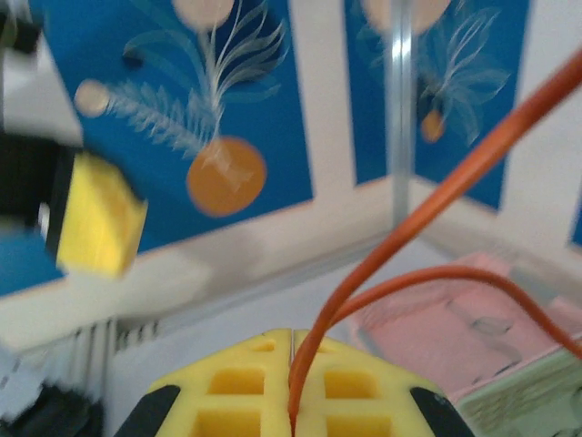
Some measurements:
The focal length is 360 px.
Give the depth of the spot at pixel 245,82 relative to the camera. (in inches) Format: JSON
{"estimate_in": 26.7}

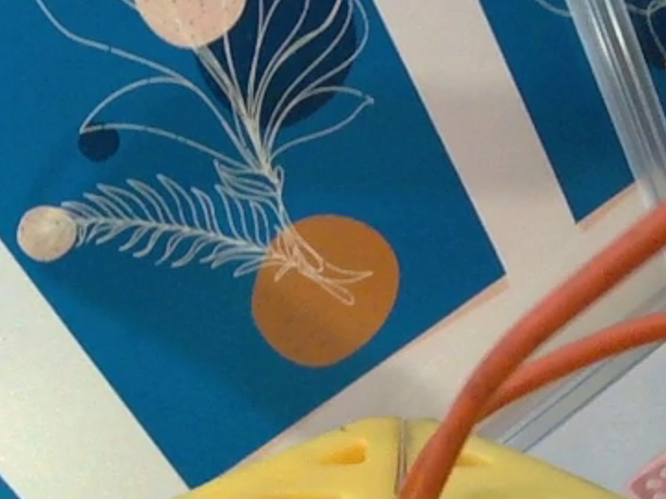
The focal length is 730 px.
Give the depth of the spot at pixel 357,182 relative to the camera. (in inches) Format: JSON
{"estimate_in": 29.8}

